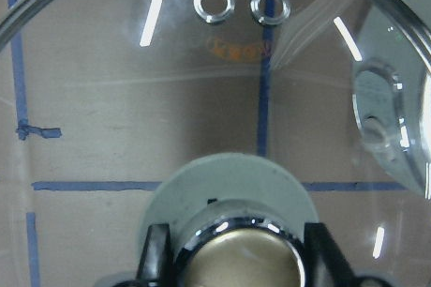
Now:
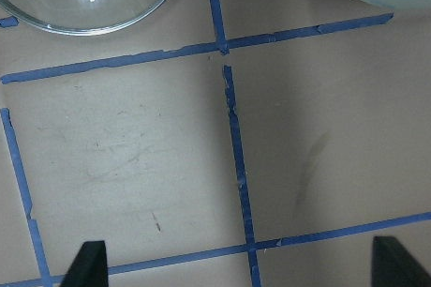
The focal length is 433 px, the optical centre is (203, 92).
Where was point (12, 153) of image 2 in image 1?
[30, 256]
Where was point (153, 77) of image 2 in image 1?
hidden
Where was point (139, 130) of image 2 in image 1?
hidden
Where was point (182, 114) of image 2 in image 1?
hidden
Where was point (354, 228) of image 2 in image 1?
out of view
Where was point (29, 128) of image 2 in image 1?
[52, 235]
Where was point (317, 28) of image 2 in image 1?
[355, 185]
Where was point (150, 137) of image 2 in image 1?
hidden
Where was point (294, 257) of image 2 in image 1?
out of view
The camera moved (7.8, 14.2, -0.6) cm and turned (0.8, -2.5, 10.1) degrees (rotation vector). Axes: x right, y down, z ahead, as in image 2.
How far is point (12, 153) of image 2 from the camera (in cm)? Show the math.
Match in image 1: (30, 256)
Lens distortion: small
Without the rotation = (30, 256) rotated by (-0.8, 2.5, -10.1) degrees = (82, 286)
Parallax in y = 286 - 153 = 133 px
Pixels from centre = 286 - 92 = 194 px
Depth = (focal length * move down - pixels from centre * move ahead) / parallax = (433 * 14.2 - 194 * (-0.6)) / 133 = (6148.6 - (-116.4)) / 133 = 6265 / 133 = 47.1 cm
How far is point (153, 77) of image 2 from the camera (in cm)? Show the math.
Match in image 1: hidden, so can't triangulate
Depth ≈ 46.2 cm
